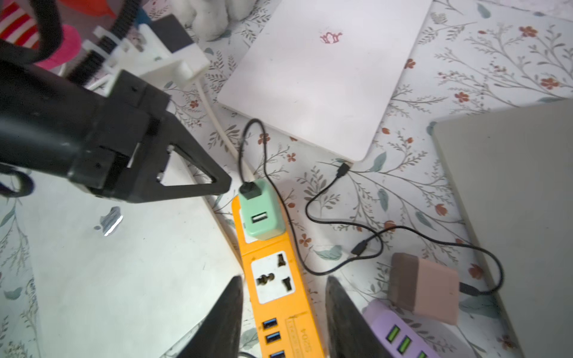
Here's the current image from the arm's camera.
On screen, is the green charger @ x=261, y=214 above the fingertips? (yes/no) Yes
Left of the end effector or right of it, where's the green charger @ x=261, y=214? Left
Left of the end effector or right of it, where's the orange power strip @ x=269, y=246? Left
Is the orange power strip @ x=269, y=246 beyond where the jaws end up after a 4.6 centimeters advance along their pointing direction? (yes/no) Yes
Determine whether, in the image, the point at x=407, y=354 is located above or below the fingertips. Below
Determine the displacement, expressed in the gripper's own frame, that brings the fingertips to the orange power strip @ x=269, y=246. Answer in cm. Left by 1.5 centimeters, then down by 5.3 centimeters, then forward by 7.9 centimeters
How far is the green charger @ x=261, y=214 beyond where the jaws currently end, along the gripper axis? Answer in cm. 6.3 centimeters
